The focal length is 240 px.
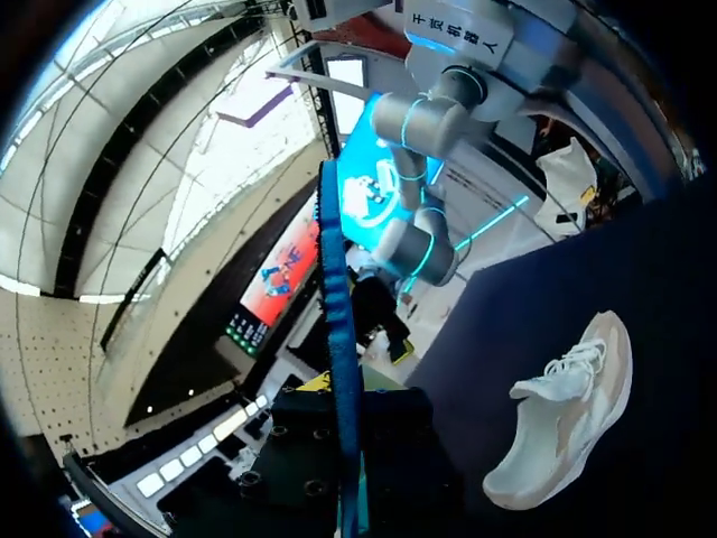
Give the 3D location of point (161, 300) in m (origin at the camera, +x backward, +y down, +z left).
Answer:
(-4.854, 0.718, 5.319)

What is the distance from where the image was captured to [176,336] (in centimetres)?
523.7

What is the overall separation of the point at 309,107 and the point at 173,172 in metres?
3.27

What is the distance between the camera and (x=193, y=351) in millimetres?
5731

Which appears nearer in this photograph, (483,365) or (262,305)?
(483,365)

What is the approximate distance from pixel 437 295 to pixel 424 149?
4.80 metres

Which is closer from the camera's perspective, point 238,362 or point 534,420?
point 534,420

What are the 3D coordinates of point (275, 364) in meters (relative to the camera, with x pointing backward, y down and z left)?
(-7.422, 3.101, 2.794)

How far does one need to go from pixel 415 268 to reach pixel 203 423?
7.99 meters

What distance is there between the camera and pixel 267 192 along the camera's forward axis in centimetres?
562.4

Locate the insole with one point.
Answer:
[337,337]

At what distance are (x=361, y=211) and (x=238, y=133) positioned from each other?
4.22 meters

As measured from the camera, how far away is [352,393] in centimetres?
6.6

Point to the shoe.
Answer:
(566, 409)

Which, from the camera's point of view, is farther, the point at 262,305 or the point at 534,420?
the point at 262,305

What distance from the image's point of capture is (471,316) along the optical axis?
787mm

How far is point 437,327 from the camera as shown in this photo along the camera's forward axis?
366.0 centimetres

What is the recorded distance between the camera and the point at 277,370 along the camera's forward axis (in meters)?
7.39

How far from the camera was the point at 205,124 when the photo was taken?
315.7 centimetres
